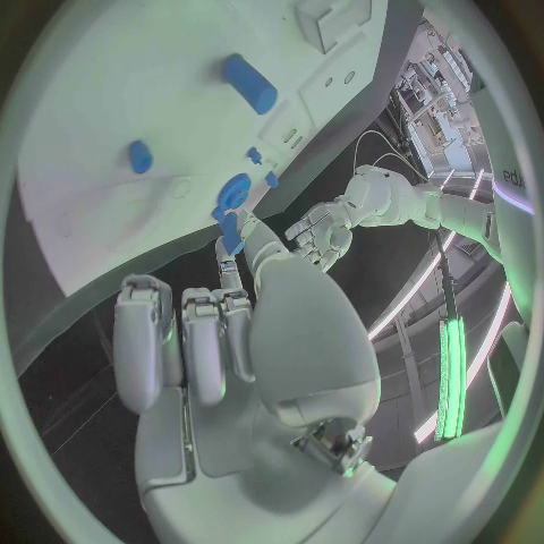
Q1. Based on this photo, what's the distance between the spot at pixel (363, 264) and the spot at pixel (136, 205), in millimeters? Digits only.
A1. 1291

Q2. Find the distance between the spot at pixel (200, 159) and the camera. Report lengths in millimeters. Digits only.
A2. 129

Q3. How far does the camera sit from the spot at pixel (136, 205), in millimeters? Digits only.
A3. 106

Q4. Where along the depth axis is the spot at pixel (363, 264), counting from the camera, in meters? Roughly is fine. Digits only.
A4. 1.06

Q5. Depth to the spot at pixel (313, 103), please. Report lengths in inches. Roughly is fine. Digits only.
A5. 6

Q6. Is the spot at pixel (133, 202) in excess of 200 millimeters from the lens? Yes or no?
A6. no

